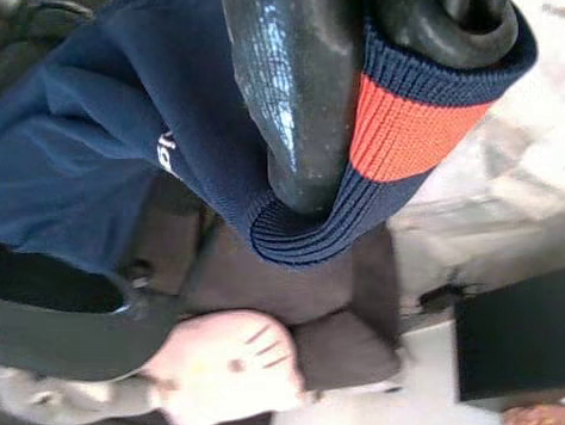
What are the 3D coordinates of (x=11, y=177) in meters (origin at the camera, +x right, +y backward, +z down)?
(-0.268, -0.489, -0.034)

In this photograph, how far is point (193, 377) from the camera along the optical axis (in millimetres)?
1142

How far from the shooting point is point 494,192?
1280 mm

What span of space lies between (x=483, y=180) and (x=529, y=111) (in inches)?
9.87

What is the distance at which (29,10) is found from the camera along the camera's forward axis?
58.2cm

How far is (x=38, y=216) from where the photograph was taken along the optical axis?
51.6 cm

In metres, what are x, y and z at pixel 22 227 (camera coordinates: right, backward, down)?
(-0.272, -0.513, 0.016)

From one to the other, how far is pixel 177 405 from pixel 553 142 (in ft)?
3.716

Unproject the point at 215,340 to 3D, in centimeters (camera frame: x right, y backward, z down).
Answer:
(-15.7, -110.9, 30.0)

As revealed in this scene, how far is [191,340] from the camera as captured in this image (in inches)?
44.13

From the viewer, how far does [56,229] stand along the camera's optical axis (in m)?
0.531

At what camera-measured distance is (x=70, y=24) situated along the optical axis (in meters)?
0.579

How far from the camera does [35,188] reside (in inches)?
19.67

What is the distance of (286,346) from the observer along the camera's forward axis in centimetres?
114.1

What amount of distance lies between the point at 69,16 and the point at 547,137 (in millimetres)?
1017

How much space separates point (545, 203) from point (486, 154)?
11.00 inches
